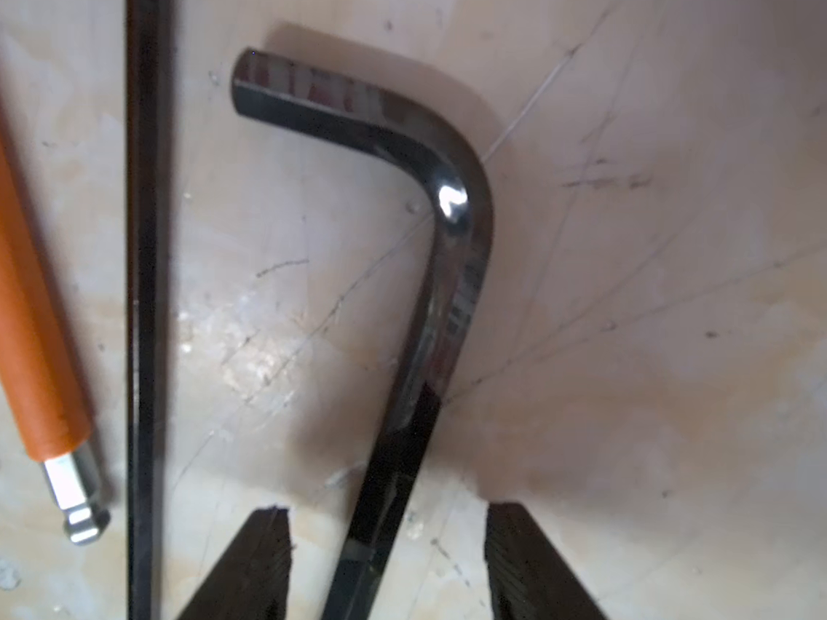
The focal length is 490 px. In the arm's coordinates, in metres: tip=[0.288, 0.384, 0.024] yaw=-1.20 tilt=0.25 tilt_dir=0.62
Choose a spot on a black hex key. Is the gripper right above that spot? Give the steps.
Black hex key: at (466, 232)
Going straight down, the gripper lands at: (381, 528)
Offset right in the image ≈ 0.014 m
Offset up in the image ≈ 0.058 m
Image right, in the arm's axes = (cos(yaw), sin(yaw)) = (cos(-1.20), sin(-1.20)) = (0.362, -0.932)
Image up, in the arm's axes = (-sin(yaw), cos(yaw)) = (0.932, 0.362)
Move = offset right × image right + offset up × image up = 0.014 × (0.362, -0.932) + 0.058 × (0.932, 0.362) = (0.059, 0.008) m
Target = tip + move = (0.288, 0.384) + (0.059, 0.008) = (0.347, 0.392) m
Length of the move = √(0.059² + 0.008²) = 0.060 m
Lined up (within 0.02 m)? 0.060 ≥ 0.02, so no
